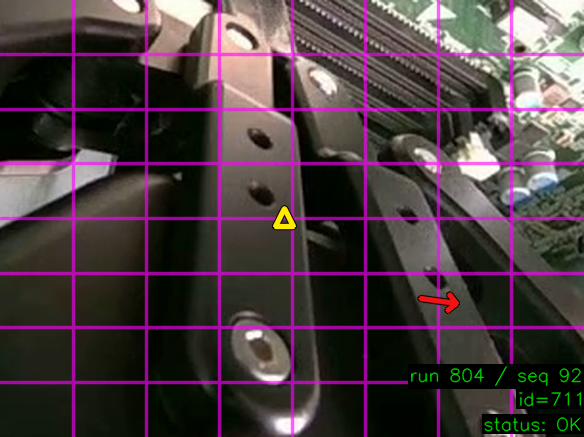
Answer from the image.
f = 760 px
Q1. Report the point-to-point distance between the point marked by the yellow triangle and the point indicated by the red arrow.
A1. 0.9 in

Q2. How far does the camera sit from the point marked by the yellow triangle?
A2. 3.5 in

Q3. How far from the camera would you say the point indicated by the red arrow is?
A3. 3.8 in

